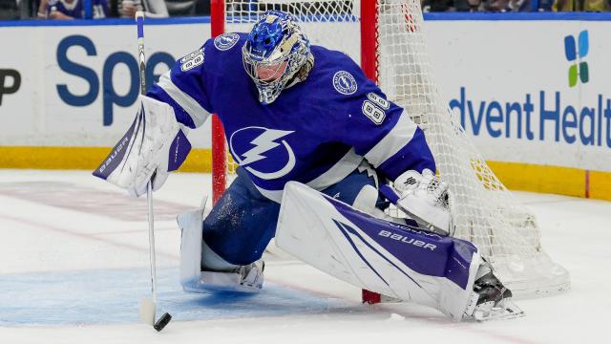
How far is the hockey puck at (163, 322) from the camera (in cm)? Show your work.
Edge pixels: (155, 329), (170, 314)
Real size ≈ 6.0 cm
Size in pixels = √((170 − 155)² + (329 − 314)²) = 21 px
Focal length ≈ 2680 px
Distance from the camera = focal length × real size / size in pixels = 2680 × 6.0 / 21 = 765.7 cm
